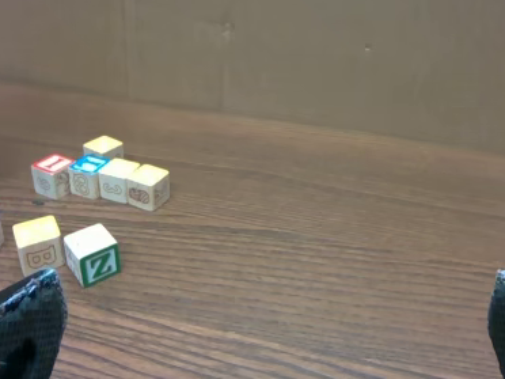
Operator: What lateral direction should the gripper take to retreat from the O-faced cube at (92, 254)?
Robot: Right
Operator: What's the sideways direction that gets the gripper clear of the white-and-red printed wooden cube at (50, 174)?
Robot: Right
